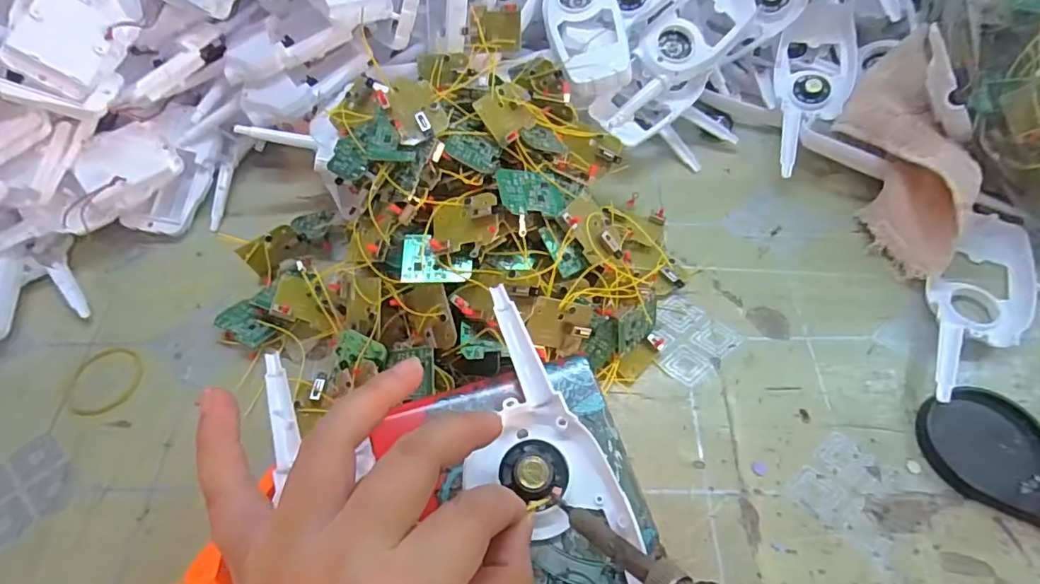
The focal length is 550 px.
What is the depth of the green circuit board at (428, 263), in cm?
33.6
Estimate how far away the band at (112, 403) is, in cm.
37.0
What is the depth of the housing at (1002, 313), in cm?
36.3
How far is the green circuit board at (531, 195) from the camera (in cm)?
34.4
